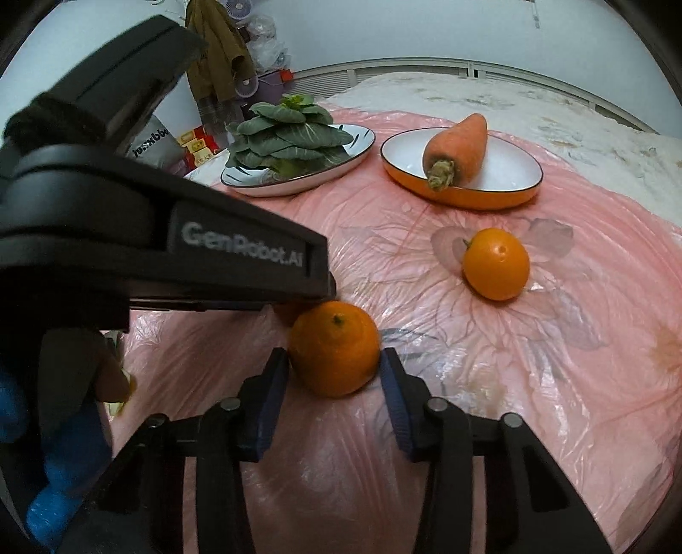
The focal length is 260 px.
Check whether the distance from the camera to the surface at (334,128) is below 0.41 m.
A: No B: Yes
B

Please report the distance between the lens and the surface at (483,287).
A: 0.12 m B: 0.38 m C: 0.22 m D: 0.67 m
A

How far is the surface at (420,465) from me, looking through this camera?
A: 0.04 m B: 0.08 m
B

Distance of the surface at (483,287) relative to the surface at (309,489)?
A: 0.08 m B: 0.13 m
B

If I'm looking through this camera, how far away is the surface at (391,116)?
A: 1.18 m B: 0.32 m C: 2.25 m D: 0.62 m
B

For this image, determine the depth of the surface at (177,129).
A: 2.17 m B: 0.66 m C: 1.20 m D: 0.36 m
C

